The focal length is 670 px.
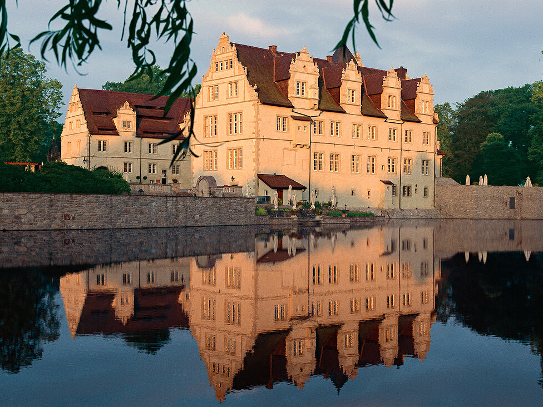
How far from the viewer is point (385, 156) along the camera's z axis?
73417 millimetres

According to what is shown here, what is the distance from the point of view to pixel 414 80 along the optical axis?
258 feet

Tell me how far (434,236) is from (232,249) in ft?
56.5

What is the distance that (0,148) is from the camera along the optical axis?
67.0m

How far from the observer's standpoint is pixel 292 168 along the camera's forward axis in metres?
64.7

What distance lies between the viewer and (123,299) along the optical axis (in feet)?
51.1

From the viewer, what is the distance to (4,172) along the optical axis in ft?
127

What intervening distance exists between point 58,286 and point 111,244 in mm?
12878

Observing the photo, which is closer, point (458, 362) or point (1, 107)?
point (458, 362)

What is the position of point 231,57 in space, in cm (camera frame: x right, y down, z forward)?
(-380, -1398, 6439)

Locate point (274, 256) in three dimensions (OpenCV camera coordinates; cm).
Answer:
(10, 208, 2653)

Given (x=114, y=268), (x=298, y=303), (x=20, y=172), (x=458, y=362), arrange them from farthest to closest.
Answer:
(x=20, y=172), (x=114, y=268), (x=298, y=303), (x=458, y=362)

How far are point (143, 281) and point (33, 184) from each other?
23822 millimetres

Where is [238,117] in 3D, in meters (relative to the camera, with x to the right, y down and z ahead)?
(-3.15, -8.19, 64.06)

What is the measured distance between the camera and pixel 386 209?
7254 cm

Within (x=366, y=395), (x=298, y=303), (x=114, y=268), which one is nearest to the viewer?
(x=366, y=395)

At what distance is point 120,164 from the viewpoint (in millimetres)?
76435

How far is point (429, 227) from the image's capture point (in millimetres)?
54284

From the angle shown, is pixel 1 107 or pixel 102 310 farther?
pixel 1 107

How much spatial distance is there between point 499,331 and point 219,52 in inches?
2227

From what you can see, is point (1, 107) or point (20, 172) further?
point (1, 107)

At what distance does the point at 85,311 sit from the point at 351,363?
653 centimetres

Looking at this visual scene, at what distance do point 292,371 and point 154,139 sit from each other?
70.8 metres
